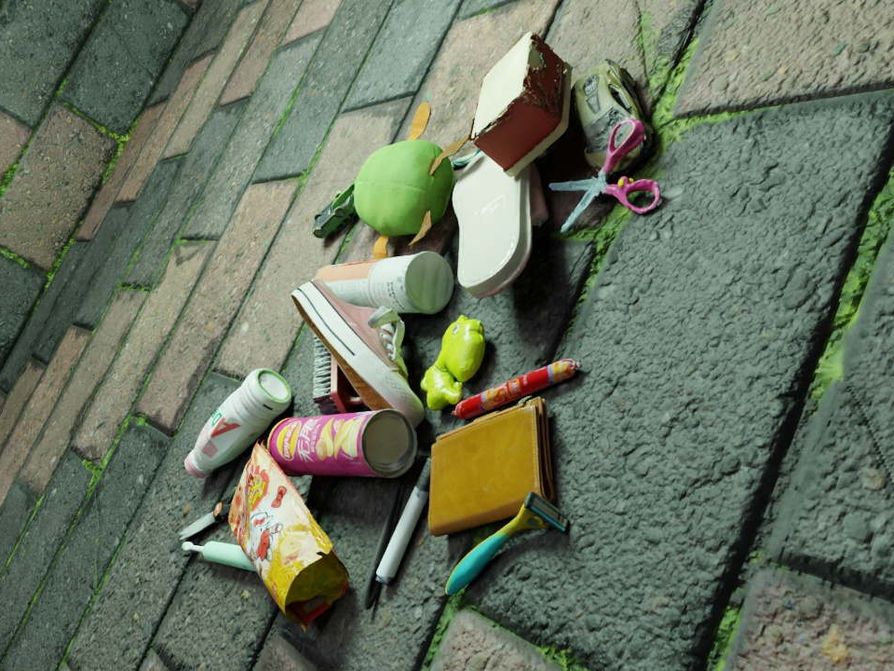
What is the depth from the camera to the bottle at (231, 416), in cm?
117.9
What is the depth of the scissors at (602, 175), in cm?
83.6
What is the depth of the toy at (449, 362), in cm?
89.3
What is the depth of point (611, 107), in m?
0.858
